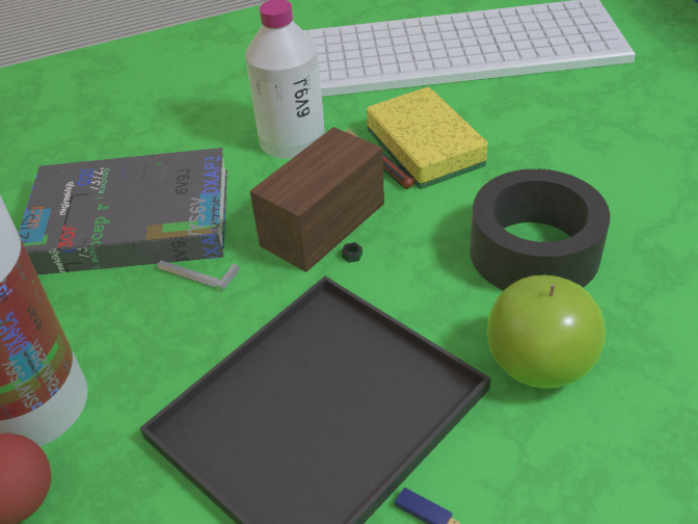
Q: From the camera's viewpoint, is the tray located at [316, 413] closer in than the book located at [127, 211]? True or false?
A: True
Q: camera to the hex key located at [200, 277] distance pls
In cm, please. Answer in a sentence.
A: The image puts the hex key located at [200, 277] at a depth of 69 cm.
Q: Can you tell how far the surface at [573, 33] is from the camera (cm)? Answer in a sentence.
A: The distance between the lens and the surface at [573, 33] is 92 cm.
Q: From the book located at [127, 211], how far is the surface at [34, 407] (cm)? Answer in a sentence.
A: The distance of the book located at [127, 211] from the surface at [34, 407] is about 23 cm.
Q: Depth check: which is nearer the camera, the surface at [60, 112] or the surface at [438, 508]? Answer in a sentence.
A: Depth-wise, of the surface at [60, 112] and the surface at [438, 508], the nearer is the surface at [438, 508].
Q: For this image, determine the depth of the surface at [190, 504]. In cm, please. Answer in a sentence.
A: From where the picture was taken, the surface at [190, 504] is about 55 cm away.
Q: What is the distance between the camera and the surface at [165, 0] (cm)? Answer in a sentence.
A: The distance from the camera to the surface at [165, 0] comes out to 257 cm.
